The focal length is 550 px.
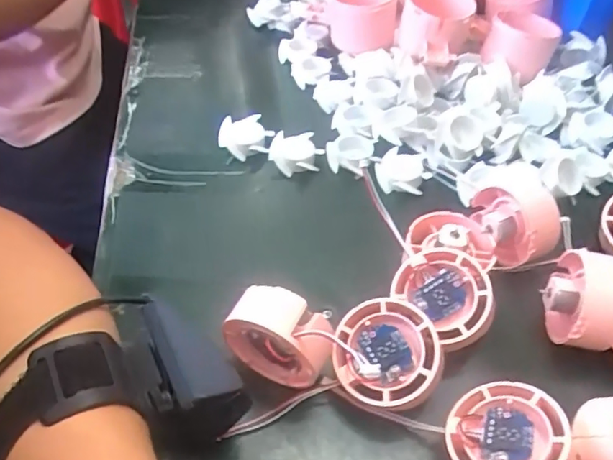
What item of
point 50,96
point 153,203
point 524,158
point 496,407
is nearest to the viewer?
point 496,407

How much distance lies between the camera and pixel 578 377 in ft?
1.02

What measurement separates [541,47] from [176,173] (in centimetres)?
31.3

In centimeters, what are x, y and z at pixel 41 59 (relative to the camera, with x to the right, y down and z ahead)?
(-29.5, -19.0, 61.2)

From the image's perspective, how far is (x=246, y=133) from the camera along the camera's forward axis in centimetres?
40.9

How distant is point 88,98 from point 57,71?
0.139 ft

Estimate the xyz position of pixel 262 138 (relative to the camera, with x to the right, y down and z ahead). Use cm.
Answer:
(-3.3, -6.9, 41.4)

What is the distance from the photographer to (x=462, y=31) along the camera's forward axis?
465 millimetres

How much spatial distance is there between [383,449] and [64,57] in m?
0.56

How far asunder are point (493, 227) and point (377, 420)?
0.460 feet

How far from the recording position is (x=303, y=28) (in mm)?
534

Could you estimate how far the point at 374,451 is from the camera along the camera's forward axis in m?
0.28

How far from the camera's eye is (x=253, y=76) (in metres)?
0.52

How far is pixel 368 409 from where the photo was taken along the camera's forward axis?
28.7 cm

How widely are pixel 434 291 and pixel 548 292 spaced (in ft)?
0.22

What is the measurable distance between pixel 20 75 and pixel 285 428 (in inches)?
20.65

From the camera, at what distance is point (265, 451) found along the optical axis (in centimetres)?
27.3

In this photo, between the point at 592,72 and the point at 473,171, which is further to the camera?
the point at 592,72

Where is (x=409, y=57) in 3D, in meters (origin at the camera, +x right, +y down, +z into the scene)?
(0.085, -0.144, 0.456)

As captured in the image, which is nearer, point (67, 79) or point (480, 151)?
point (480, 151)

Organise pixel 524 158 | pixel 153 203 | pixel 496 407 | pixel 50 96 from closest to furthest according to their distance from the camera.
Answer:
pixel 496 407
pixel 153 203
pixel 524 158
pixel 50 96

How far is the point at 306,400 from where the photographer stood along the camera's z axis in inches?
11.33

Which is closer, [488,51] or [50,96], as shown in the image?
[488,51]
